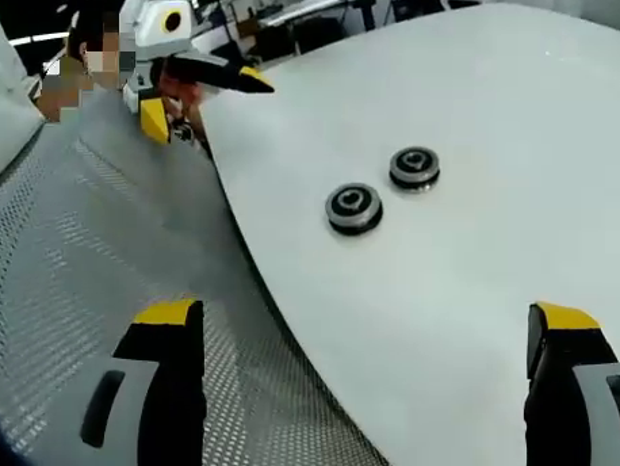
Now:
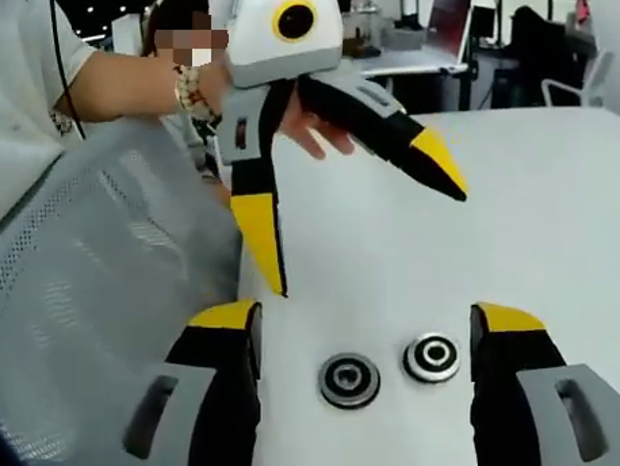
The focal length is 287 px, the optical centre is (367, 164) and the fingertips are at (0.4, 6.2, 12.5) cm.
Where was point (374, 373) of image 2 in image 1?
[371, 191]
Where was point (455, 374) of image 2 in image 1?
[437, 176]
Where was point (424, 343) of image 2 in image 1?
[401, 156]
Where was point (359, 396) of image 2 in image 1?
[367, 211]
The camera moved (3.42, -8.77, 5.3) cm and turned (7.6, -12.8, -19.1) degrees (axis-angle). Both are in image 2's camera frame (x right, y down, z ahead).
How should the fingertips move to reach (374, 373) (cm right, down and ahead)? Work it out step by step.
Same point in image 1: (371, 191)
Lens distortion: too large to triangulate
Estimated depth ≈ 15.9 cm
Right of the camera ≈ 0.5 cm
Down from the camera ≈ 14.3 cm
Offset = (right, down, depth) − fingertips = (0.5, 14.3, 15.9) − (0.4, 6.2, 12.5) = (0.1, 8.1, 3.4) cm
If I closed now, would that point be between the fingertips? no
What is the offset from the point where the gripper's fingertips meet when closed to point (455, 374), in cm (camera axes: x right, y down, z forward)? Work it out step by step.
Same point in image 1: (437, 176)
Lens distortion: too large to triangulate
Estimated depth ≈ 16.1 cm
Right of the camera ≈ 6.4 cm
Down from the camera ≈ 15.3 cm
Offset = (right, down, depth) − fingertips = (6.4, 15.3, 16.1) − (0.4, 6.2, 12.5) = (6.0, 9.1, 3.6) cm
If I closed now, would that point be between the fingertips? no
